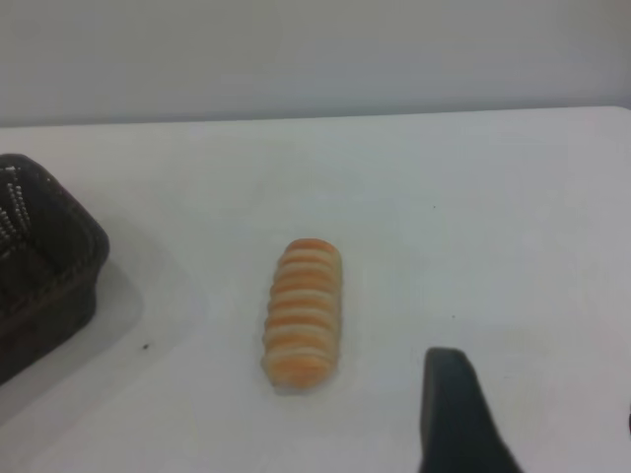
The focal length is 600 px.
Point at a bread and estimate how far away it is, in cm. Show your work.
Position in the image: (303, 324)
Endpoints: (268, 310), (340, 317)
Span in the image = √((340 - 268)² + (317 - 310)²) = 72 px
True span ≈ 6.2 cm
Depth = focal length · true span / span in the image = 600 · 6.2 / 72 = 51.7 cm
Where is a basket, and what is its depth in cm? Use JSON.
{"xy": [53, 245], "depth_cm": 56.4}
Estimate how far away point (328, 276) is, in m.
0.528
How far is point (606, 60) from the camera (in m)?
0.706
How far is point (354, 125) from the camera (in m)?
0.725
